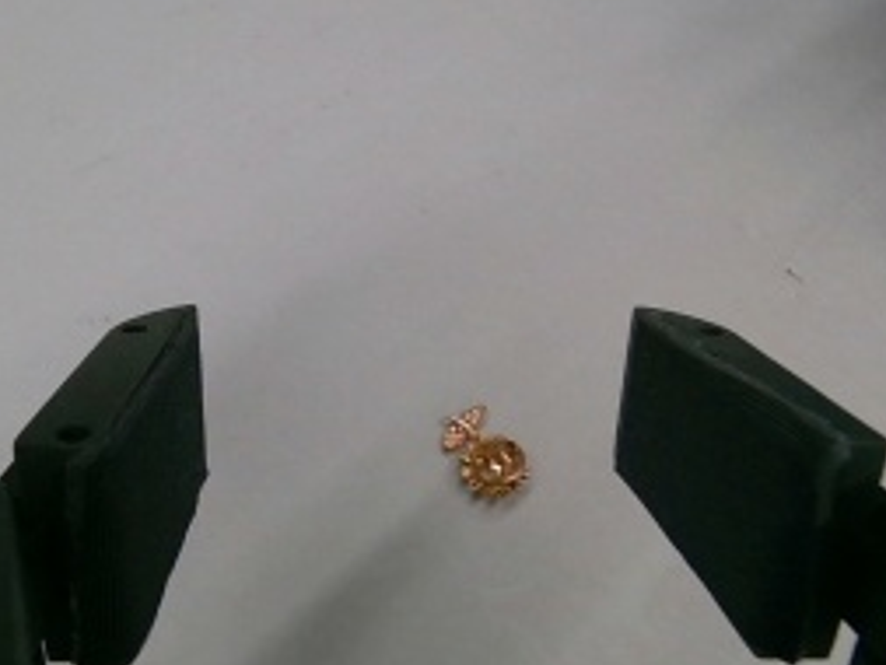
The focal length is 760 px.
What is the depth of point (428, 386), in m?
0.17
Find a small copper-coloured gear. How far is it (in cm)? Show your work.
Location: (492, 460)
Edges: (455, 416), (512, 492)
Size in pixels = √((512 - 455)² + (492 - 416)²) = 95 px
Physical size ≈ 2.0 cm
Depth = focal length × physical size / size in pixels = 760 × 2.0 / 95 = 16.0 cm
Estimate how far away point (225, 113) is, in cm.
20.0
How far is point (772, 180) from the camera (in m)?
0.21
